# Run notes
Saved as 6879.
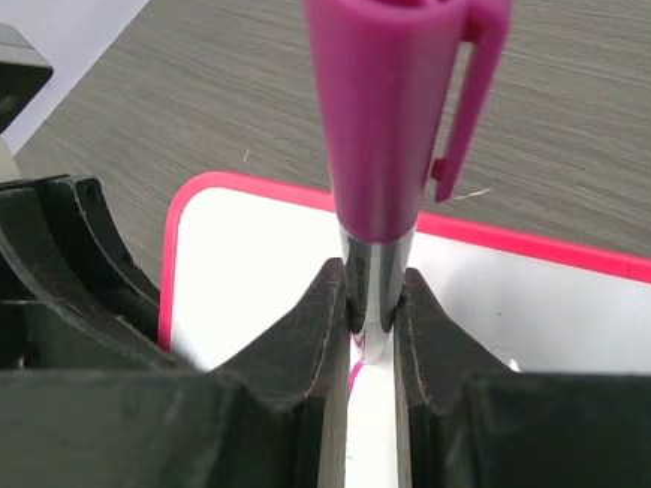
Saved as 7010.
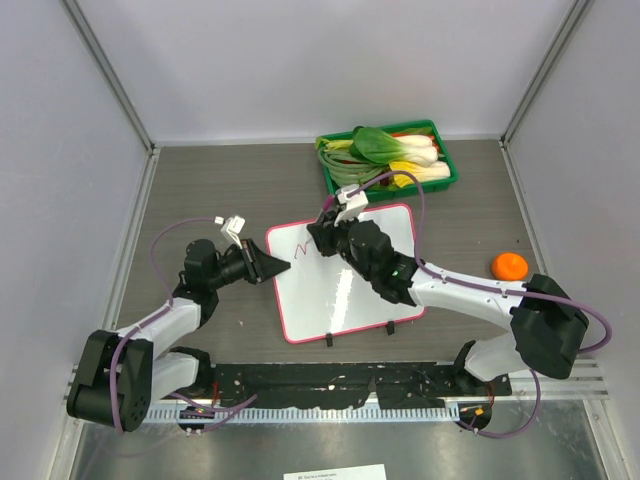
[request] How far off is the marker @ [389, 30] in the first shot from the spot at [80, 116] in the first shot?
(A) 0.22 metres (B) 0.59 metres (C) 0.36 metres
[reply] (B)
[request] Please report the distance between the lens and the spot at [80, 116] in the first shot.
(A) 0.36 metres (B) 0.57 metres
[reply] (B)
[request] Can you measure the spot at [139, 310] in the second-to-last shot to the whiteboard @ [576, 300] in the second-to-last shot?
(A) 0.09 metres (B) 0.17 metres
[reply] (B)
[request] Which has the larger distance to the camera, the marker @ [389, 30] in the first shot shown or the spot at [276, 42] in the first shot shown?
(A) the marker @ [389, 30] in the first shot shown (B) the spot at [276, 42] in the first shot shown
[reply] (B)
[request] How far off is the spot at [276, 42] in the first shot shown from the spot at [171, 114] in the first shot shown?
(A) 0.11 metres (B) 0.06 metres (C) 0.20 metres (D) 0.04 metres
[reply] (A)
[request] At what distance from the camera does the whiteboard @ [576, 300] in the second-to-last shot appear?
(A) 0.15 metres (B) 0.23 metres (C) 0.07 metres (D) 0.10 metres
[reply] (A)
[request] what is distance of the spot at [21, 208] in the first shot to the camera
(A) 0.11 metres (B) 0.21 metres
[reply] (B)
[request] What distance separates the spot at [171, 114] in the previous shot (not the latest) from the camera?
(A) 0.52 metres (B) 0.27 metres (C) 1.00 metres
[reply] (A)
